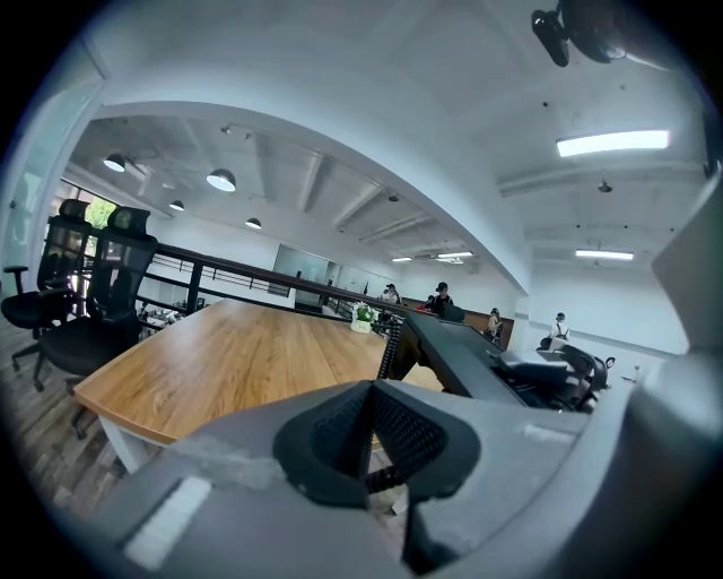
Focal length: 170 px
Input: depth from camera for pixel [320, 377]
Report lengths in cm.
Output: around 47.4 centimetres
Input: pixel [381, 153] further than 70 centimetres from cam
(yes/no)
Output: yes
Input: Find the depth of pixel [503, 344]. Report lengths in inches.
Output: around 171.2 inches
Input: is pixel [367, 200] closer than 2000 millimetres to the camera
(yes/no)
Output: no
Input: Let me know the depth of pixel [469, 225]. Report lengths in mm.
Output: around 2164 millimetres
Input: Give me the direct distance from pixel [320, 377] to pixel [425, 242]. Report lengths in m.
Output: around 6.178 metres
